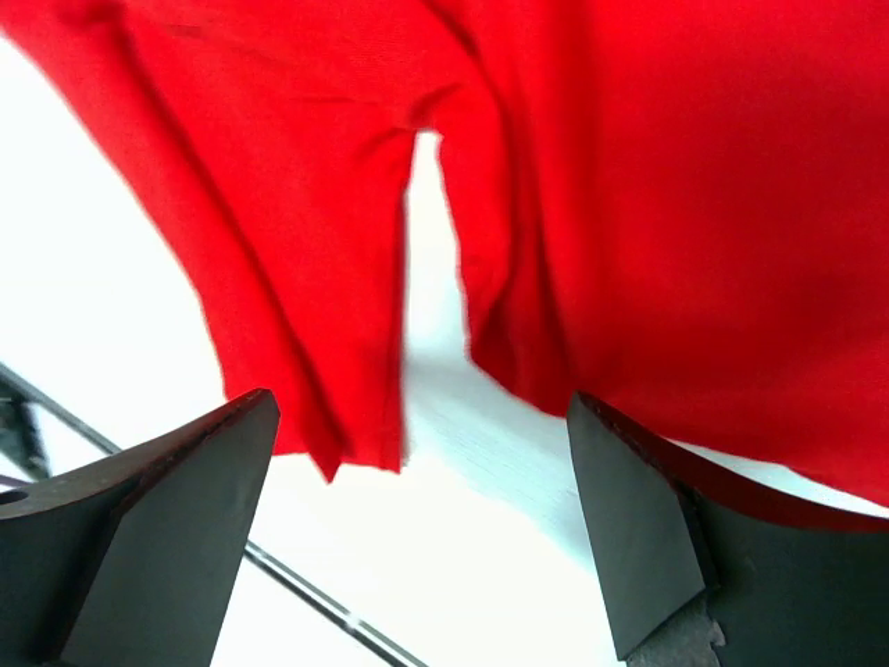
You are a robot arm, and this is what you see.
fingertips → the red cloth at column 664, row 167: 8.5 cm
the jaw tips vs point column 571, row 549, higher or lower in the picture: higher
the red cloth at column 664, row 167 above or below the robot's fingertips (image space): above
